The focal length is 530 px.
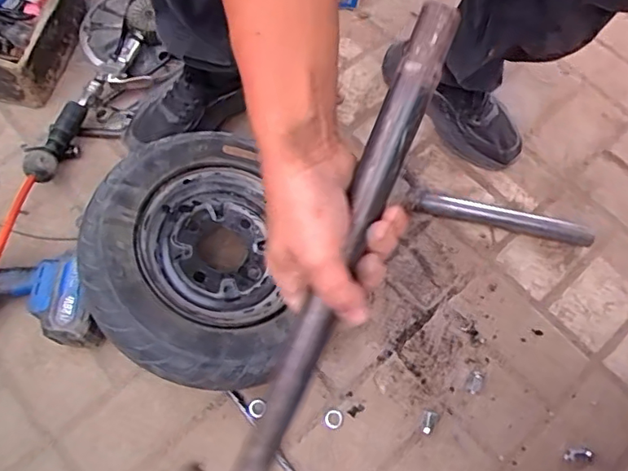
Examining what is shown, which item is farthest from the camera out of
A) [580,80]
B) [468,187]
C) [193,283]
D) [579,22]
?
[580,80]

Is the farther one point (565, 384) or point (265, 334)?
point (565, 384)

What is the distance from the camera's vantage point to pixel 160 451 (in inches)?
25.53

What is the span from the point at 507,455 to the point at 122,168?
1.972 feet

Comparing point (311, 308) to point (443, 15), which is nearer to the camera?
point (443, 15)

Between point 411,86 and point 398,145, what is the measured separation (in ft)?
0.113

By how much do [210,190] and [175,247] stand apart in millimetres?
94

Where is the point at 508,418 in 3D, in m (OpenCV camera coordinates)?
(0.250, 0.235, 0.700)

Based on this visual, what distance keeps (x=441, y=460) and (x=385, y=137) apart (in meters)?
0.500

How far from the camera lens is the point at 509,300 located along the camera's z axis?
2.515 feet

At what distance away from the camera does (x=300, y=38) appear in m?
0.298

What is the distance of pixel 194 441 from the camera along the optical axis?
2.155 ft

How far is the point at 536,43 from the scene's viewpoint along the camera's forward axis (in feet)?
2.057

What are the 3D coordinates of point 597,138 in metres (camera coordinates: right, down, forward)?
(0.464, -0.158, 0.901)

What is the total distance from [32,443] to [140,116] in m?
0.465

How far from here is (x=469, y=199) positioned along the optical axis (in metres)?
0.818

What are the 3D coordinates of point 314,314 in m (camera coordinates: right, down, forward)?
(0.000, 0.052, 0.347)

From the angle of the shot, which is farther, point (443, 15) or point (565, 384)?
point (565, 384)

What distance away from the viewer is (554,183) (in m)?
0.859

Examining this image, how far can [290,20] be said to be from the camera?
294mm

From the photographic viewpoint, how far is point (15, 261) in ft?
2.373

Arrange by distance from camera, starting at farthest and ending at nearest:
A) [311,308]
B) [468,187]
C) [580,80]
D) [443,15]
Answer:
1. [580,80]
2. [468,187]
3. [311,308]
4. [443,15]

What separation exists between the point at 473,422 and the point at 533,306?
0.187m
